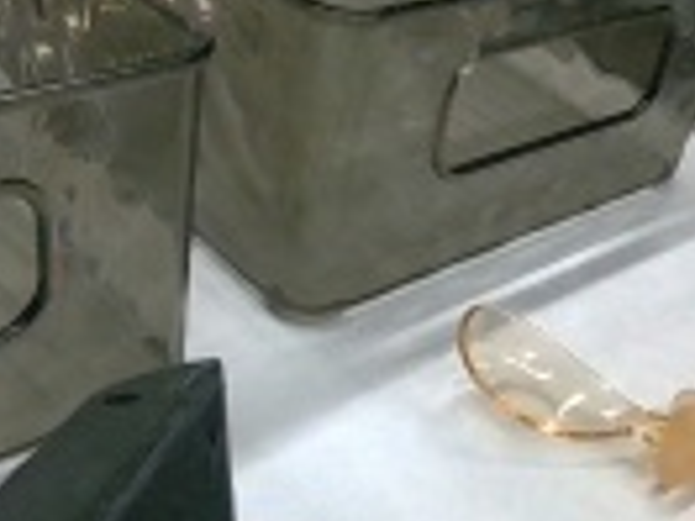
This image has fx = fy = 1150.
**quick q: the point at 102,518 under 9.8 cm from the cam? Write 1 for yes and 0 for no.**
1

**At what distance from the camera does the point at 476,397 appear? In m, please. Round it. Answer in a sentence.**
The depth of the point at 476,397 is 0.26 m.

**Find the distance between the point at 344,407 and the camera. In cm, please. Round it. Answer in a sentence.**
From the viewpoint of this photo, the point at 344,407 is 25 cm away.

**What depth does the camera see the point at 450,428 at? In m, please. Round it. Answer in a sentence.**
The z-distance from the camera to the point at 450,428 is 0.25 m.

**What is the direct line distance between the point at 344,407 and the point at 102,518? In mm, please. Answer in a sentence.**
The segment joining the point at 344,407 and the point at 102,518 has a length of 174 mm.

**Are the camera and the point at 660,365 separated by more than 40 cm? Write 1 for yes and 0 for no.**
0

